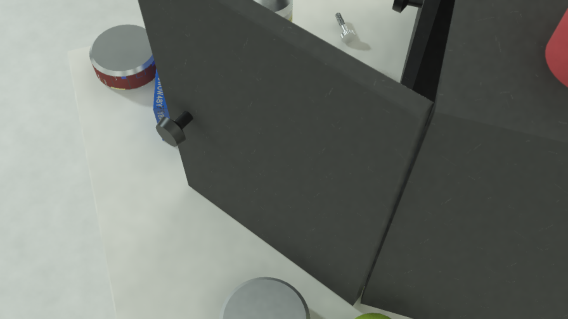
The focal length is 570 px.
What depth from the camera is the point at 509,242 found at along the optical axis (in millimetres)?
387

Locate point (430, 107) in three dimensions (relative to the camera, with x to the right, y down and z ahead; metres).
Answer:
(0.078, -0.028, 0.305)

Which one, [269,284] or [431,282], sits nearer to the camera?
[431,282]

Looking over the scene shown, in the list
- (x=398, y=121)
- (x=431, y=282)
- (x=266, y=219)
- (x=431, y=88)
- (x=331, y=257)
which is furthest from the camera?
(x=431, y=88)

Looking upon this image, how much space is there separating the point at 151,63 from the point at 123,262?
245 mm

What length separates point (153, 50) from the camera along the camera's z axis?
449 millimetres

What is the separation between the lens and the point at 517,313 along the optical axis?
0.481 meters

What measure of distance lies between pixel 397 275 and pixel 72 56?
505 mm

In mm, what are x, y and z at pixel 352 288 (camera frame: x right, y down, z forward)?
(64, 121, 534)

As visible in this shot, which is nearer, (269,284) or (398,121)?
(398,121)

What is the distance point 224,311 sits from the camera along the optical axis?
0.530 meters

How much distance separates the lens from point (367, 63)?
737mm

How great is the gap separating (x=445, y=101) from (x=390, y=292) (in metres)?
0.270

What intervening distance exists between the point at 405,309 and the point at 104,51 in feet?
1.504

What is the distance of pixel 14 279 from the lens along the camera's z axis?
4.348 ft

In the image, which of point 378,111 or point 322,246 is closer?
point 378,111

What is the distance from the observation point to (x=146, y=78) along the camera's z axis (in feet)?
2.305

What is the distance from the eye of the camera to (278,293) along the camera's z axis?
54.0 centimetres

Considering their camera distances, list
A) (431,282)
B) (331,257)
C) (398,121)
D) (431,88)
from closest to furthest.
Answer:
(398,121) → (431,282) → (331,257) → (431,88)

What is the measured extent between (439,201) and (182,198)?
33.7 cm

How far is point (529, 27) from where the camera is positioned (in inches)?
13.05

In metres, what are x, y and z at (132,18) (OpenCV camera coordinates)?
(-0.467, -0.438, 1.770)

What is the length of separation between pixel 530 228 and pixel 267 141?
0.629ft
